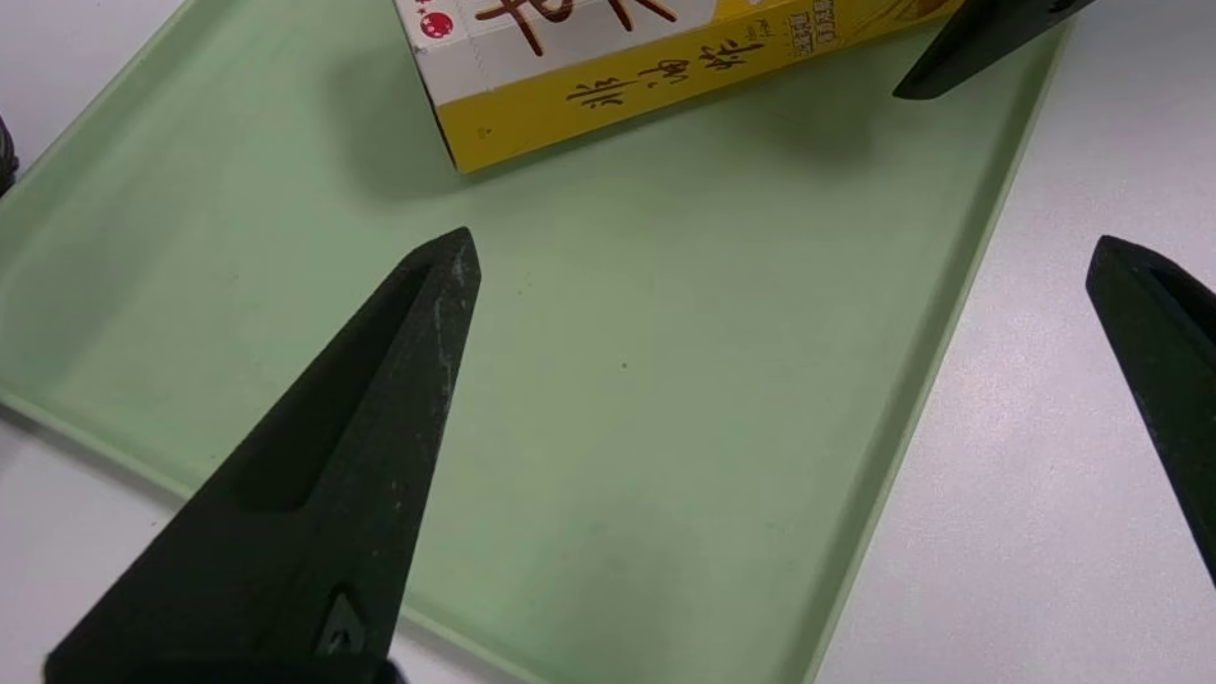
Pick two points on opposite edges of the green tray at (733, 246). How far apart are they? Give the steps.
Actual span ≈ 27.1 cm
Opposite edges: (112, 82), (916, 413)
Apparent span = √((916 − 112)² + (413 − 82)²) = 869 px
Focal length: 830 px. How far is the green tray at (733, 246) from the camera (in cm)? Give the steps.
Distance from the camera = focal length × actual span / apparent span = 830 × 27.1 / 869 = 25.9 cm
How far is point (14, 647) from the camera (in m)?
0.211
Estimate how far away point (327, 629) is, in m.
0.071
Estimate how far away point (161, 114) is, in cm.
26.2
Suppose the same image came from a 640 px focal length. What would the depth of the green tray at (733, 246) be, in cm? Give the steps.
Distance from the camera = focal length × actual span / apparent span = 640 × 27.1 / 869 = 20.0 cm
